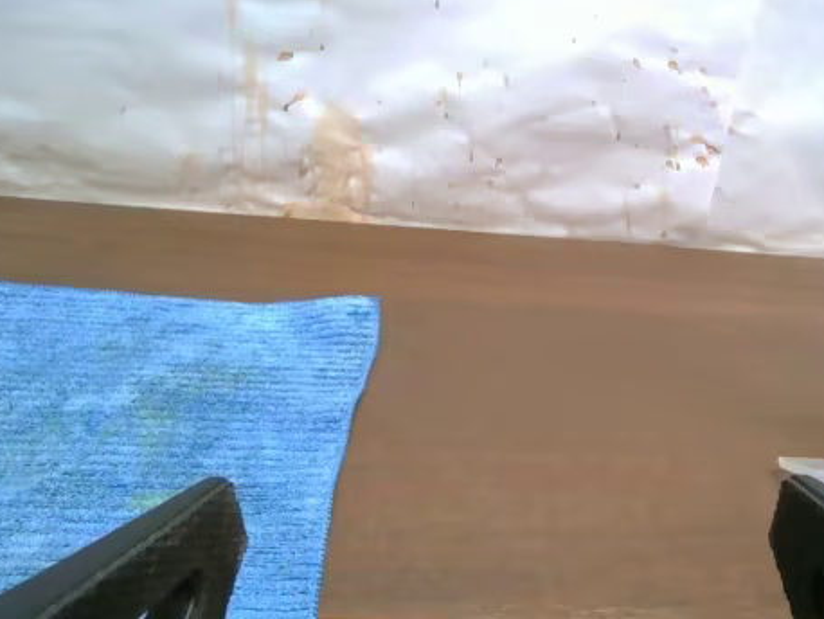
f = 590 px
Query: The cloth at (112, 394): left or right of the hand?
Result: left
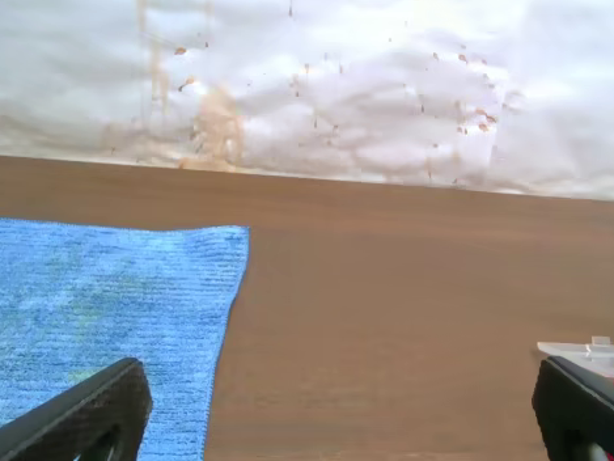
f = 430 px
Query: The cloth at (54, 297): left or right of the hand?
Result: left
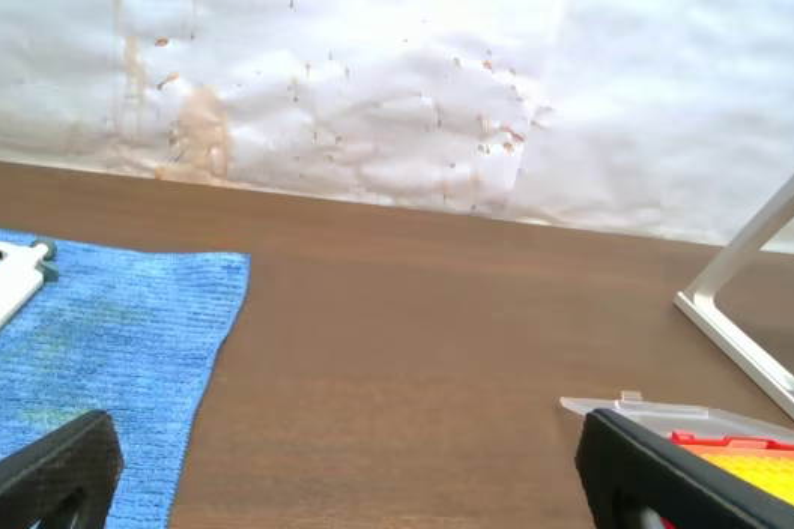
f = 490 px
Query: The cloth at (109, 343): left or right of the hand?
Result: left
